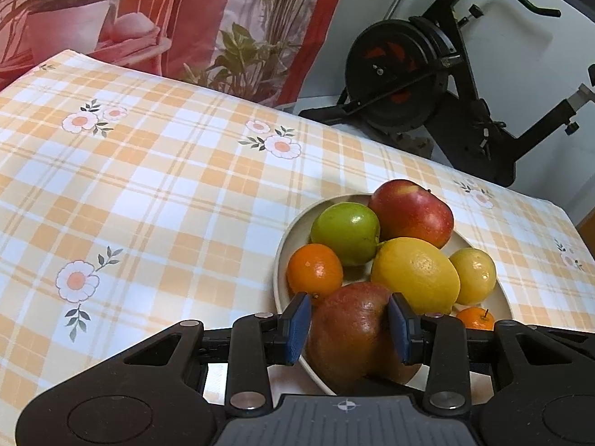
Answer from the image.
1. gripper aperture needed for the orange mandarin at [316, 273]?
roughly 3.5 centimetres
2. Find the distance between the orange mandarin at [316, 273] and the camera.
roughly 19.9 centimetres
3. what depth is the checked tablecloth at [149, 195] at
roughly 22.6 centimetres
